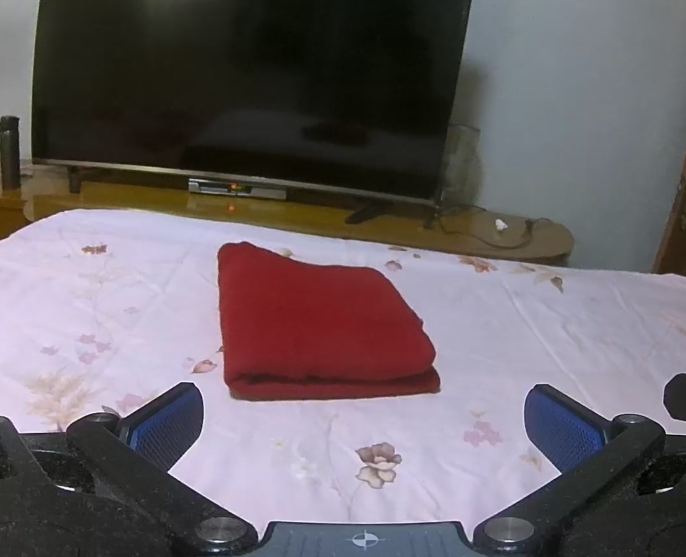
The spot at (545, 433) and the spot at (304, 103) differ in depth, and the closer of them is the spot at (545, 433).
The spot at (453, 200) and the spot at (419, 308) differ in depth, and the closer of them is the spot at (419, 308).
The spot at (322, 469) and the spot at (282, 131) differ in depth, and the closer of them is the spot at (322, 469).
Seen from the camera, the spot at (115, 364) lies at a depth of 520 millimetres.
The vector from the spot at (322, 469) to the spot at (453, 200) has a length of 1182 millimetres.
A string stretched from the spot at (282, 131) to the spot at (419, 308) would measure 730 millimetres.
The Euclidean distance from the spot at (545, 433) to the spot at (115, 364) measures 507 millimetres.
